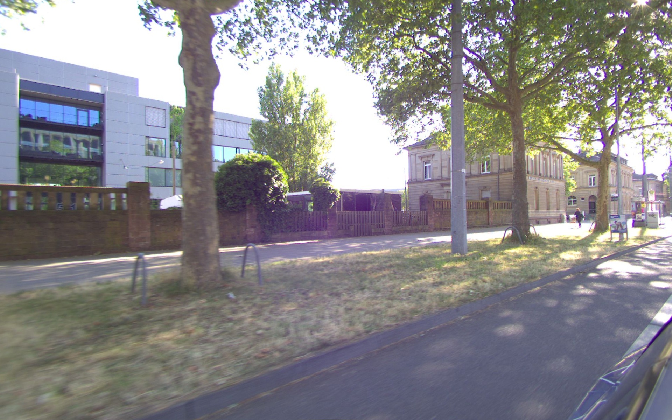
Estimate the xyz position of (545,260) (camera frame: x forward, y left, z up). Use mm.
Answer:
(9093, -5612, -1369)

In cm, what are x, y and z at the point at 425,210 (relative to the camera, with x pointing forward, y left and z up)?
(2481, -667, -34)

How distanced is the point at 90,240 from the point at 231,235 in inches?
203

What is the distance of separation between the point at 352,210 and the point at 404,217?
373 centimetres

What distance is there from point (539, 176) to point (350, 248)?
33670 mm

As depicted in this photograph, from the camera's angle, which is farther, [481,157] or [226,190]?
[481,157]

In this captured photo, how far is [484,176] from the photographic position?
121 feet

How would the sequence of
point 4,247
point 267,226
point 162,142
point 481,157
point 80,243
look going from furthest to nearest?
point 162,142, point 481,157, point 267,226, point 80,243, point 4,247

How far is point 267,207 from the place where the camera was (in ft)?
53.9

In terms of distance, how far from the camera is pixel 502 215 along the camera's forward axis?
32.7 meters

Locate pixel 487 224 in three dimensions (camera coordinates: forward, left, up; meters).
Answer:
(30.38, -13.62, -1.51)

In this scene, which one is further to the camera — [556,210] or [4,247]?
[556,210]

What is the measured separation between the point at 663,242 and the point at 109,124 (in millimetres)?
50343

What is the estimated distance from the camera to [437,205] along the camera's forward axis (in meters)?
26.1

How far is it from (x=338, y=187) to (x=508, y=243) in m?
10.1

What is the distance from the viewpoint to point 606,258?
9998mm

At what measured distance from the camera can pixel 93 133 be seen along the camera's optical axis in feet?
142

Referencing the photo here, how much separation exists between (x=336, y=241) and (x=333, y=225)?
8.46 ft

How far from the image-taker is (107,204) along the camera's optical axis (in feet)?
41.3

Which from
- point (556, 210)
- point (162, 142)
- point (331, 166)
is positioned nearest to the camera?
point (331, 166)

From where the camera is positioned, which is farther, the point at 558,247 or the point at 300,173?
the point at 300,173

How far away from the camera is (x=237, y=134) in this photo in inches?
2061

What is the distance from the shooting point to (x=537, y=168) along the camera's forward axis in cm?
3908
